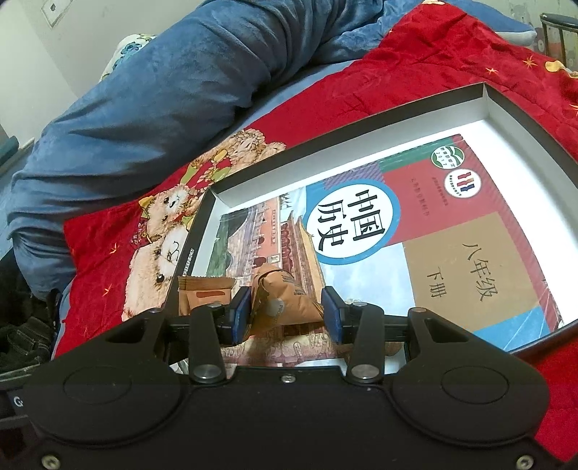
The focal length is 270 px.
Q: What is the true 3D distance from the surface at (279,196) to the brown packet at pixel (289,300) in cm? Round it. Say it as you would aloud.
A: Sixteen centimetres.
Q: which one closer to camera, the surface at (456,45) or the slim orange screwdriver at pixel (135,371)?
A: Slim orange screwdriver not found.
